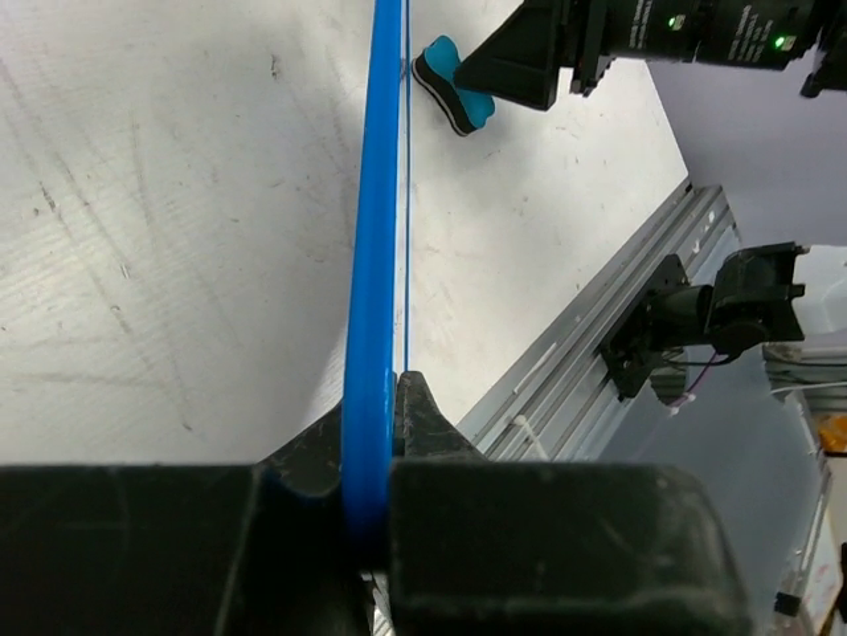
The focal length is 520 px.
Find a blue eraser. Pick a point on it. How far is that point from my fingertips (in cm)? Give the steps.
Where the fingertips would meet: at (394, 381), depth ≈ 14.9 cm
Blue eraser: at (469, 109), depth ≈ 40.4 cm
Forward = object depth - fingertip depth = 40.4 - 14.9 = 25.5 cm
Right of the fingertips ≈ 4.9 cm
Down from the fingertips ≈ -18.3 cm
Distance = √(forward² + right² + down²) = √(25.5² + 4.9² + (-18.3)²) = 31.8 cm
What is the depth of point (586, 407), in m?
0.492
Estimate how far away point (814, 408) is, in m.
0.891
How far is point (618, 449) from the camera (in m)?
0.515
